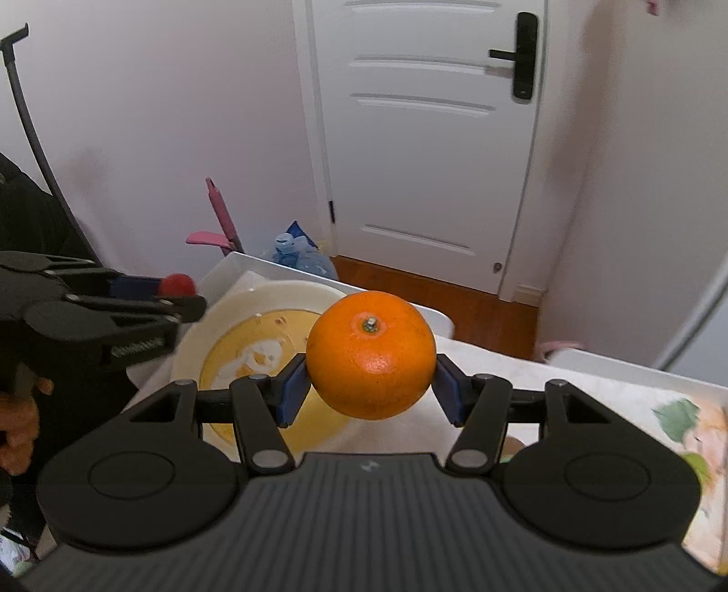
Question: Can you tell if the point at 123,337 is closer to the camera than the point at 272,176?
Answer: Yes

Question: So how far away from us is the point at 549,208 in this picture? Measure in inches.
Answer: 40.5

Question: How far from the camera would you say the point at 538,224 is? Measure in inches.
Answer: 42.9

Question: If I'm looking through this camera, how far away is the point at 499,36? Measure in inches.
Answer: 29.0

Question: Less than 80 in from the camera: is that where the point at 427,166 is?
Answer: Yes

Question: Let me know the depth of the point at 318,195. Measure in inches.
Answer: 55.3

